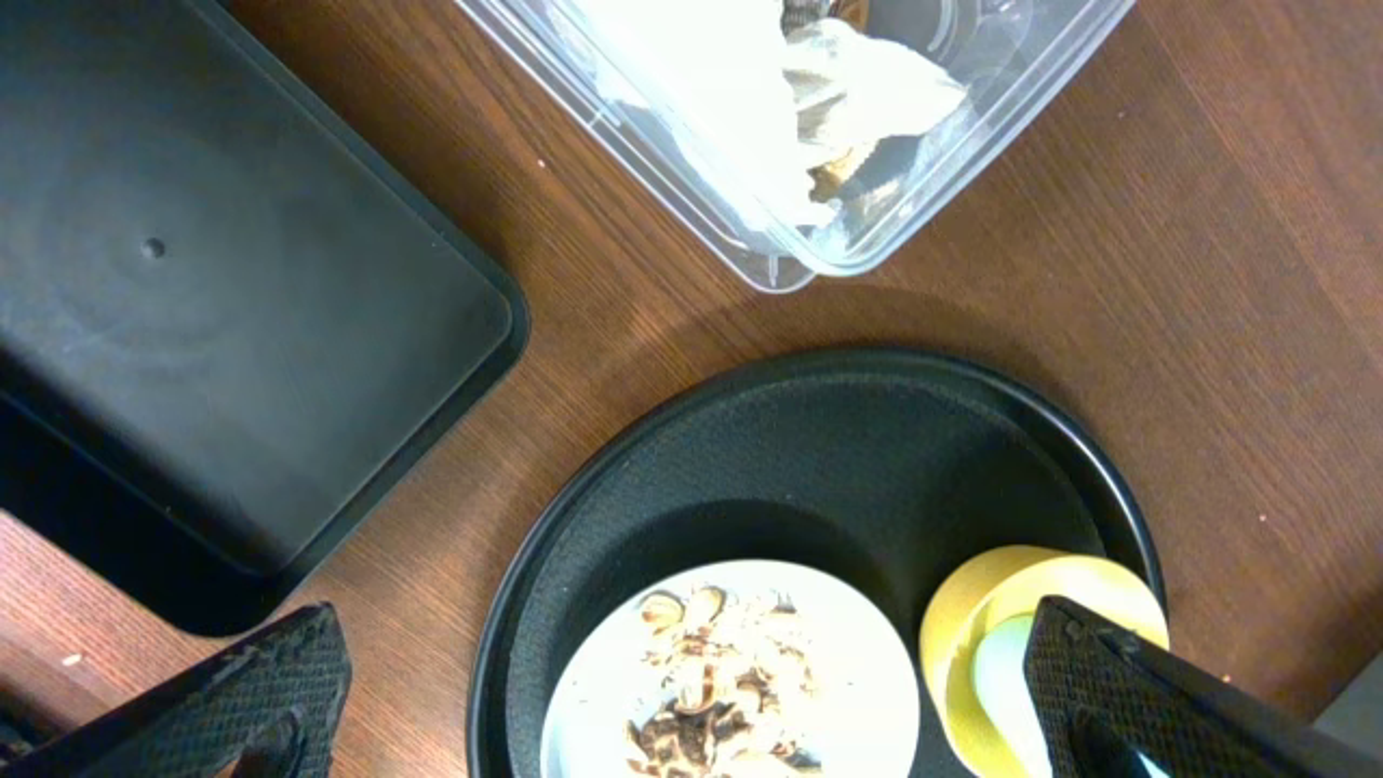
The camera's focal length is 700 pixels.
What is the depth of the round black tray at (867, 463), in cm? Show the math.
Real size ≈ 30.2 cm
Edges: (491, 615), (1089, 443)
Size in the image = sqrt((1089 - 491)^2 + (615 - 443)^2) = 622 px
Distance = focal length * real size / size in the image = 700 * 30.2 / 622 = 34.0 cm
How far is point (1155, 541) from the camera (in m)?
0.39
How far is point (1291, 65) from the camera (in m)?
0.36
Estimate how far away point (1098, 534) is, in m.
0.38
